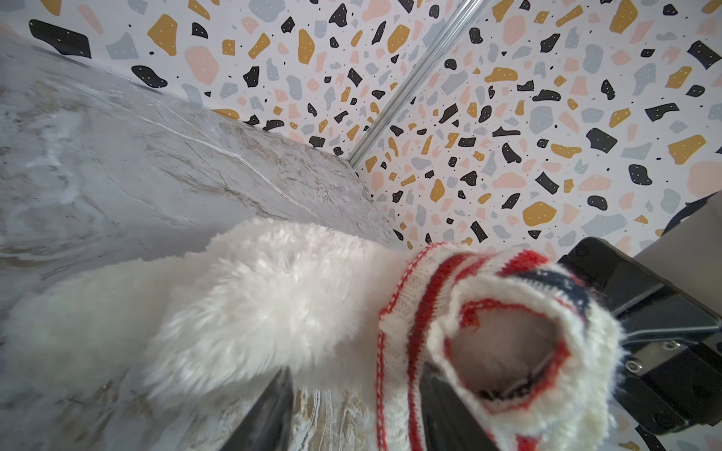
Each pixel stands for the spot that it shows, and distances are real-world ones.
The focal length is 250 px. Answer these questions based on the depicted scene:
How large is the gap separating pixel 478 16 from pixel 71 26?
0.848m

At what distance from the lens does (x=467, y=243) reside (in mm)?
707

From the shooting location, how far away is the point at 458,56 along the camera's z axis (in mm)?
713

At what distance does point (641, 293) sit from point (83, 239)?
430 mm

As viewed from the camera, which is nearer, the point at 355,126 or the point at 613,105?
the point at 613,105

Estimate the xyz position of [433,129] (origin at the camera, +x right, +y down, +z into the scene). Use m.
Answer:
(0.231, -0.301, 0.756)

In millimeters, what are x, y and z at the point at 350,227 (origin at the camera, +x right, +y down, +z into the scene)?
(-13, -20, 585)

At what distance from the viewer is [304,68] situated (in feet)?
1.896

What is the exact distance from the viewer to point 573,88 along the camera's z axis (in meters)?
0.591

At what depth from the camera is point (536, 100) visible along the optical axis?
2.058 ft

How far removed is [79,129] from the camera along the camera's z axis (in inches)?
11.89

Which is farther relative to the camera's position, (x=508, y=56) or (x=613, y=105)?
(x=508, y=56)

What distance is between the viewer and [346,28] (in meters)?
0.560

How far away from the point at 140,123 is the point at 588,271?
0.543 meters

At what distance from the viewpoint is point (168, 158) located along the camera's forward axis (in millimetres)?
361

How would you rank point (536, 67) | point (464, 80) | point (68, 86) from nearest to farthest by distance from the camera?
1. point (68, 86)
2. point (536, 67)
3. point (464, 80)

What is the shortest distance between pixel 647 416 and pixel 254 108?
706 mm

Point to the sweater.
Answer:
(430, 297)
